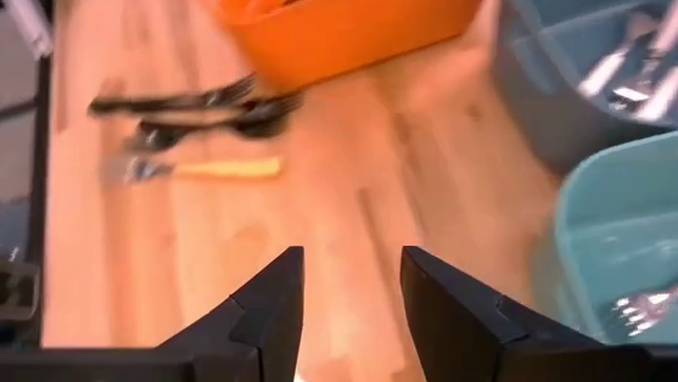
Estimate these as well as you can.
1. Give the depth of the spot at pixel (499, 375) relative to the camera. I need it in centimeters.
About 6.2 cm.
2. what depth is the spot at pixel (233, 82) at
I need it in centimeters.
The depth is 43.2 cm.
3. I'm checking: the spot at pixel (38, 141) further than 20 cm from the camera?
yes
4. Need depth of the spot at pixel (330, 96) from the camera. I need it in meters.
Looks like 0.407 m.
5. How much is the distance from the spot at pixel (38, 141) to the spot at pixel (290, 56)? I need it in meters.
0.318 m or so.
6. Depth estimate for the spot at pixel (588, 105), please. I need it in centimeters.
About 24.3 cm.
